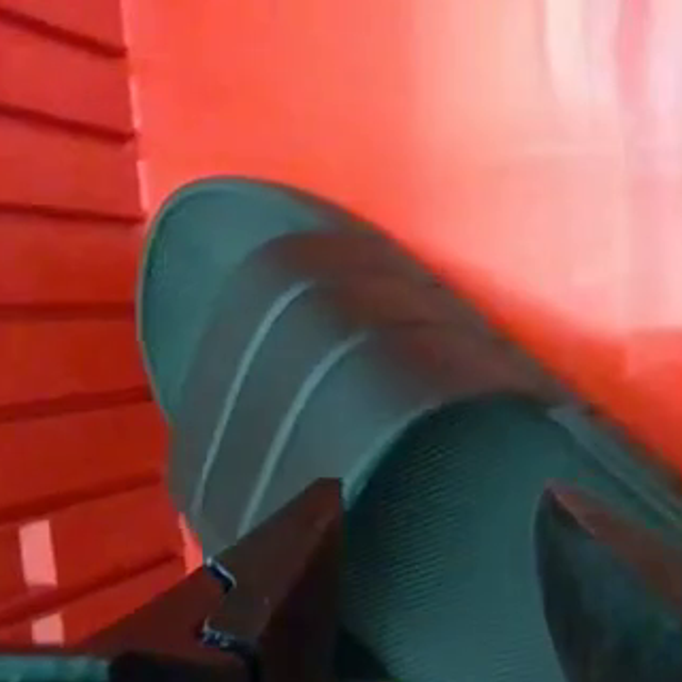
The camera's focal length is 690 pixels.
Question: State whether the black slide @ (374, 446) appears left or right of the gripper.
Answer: left

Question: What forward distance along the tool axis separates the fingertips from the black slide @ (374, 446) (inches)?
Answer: 1.5 in

